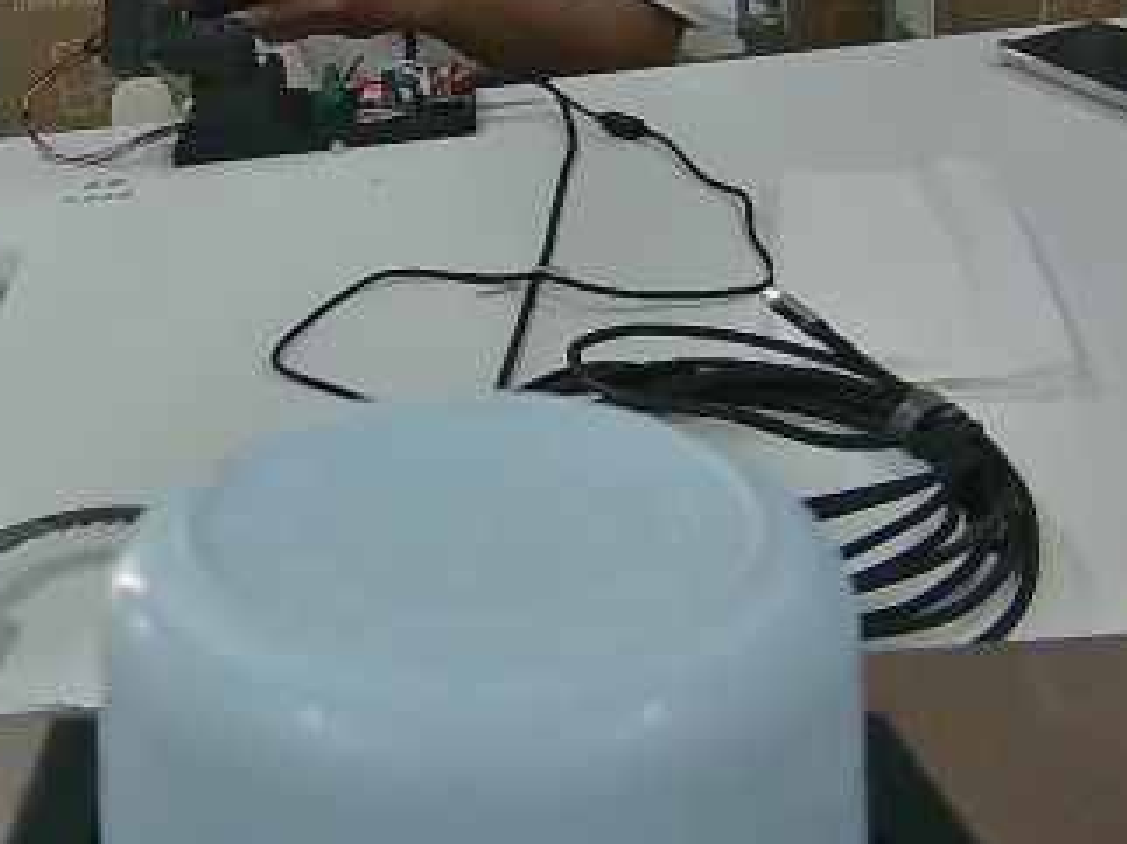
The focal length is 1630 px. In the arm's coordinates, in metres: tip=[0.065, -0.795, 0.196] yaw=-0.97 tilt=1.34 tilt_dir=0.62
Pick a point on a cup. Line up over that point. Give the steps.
Cup: pixel (481, 719)
Where the gripper would land: (463, 793)
Gap right in the picture ≈ 0.002 m
Gap up in the picture ≈ -0.044 m (as if seen from straight overhead; perspective puts the point's pixel above the landing spot)
Picture right, in the arm's axes = (cos(yaw), sin(yaw)) = (cos(-0.97), sin(-0.97)) = (0.565, -0.825)
Picture up, in the arm's axes = (-sin(yaw), cos(yaw)) = (0.825, 0.565)
Move = gap right × picture right + gap up × picture up = 0.002 × (0.565, -0.825) + (-0.044) × (0.825, 0.565) = (-0.035, -0.027) m
Target = tip + move = (0.065, -0.795) + (-0.035, -0.027) = (0.030, -0.822) m
Length of the move = √((-0.035)² + (-0.027)²) = 0.044 m
Lined up already (within 0.02 m)? 0.044 ≥ 0.02, so no
